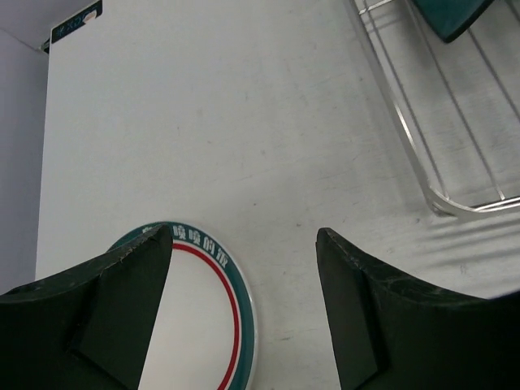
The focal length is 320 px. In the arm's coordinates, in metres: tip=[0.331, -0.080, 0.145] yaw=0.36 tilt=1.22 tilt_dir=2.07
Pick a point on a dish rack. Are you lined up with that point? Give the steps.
Dish rack: at (452, 95)
Spot straight below the gripper: (307, 264)
Offset right in the image ≈ 0.128 m
Offset up in the image ≈ 0.131 m
Image right, in the arm's axes = (cos(yaw), sin(yaw)) = (cos(0.36), sin(0.36)) = (0.936, 0.352)
Image up, in the arm's axes = (-sin(yaw), cos(yaw)) = (-0.352, 0.936)
Move = offset right × image right + offset up × image up = 0.128 × (0.936, 0.352) + 0.131 × (-0.352, 0.936) = (0.074, 0.168) m
Goal = tip + move = (0.331, -0.080) + (0.074, 0.168) = (0.405, 0.088) m
Length of the move = √(0.074² + 0.168²) = 0.184 m
Lined up (within 0.02 m)? 0.184 ≥ 0.02, so no
